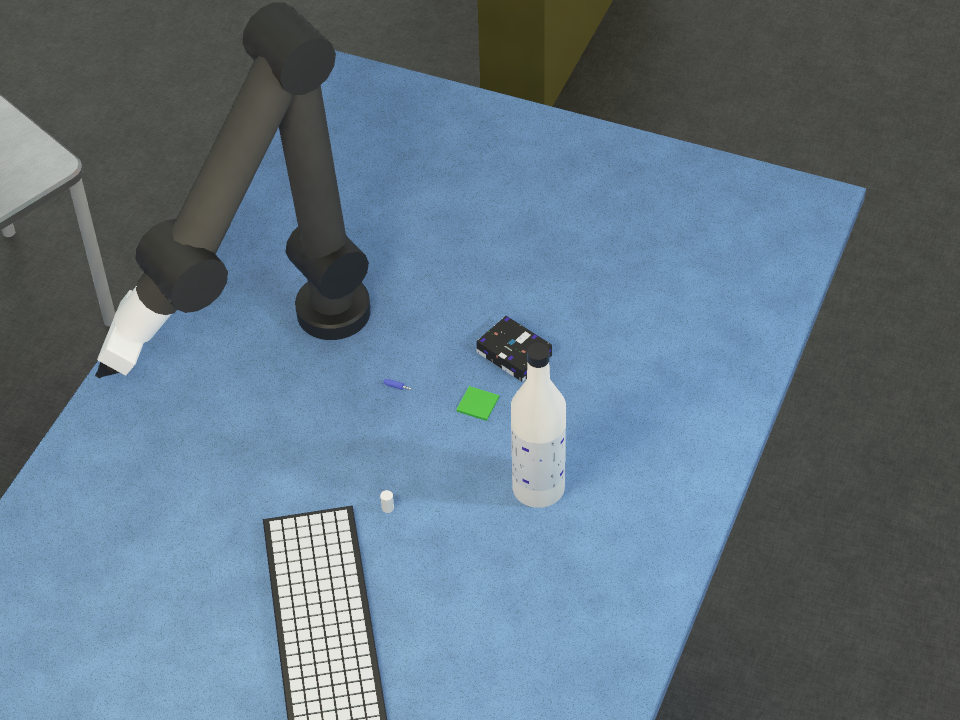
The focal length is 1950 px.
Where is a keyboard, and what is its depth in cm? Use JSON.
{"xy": [323, 617], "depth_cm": 267.3}
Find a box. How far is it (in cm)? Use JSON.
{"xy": [509, 346], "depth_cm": 296.5}
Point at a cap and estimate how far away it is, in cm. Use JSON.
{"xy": [387, 501], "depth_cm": 278.2}
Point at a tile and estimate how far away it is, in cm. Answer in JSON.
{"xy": [477, 403], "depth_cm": 292.4}
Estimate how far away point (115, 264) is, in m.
4.33
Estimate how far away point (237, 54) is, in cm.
478.3
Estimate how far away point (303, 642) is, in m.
2.64
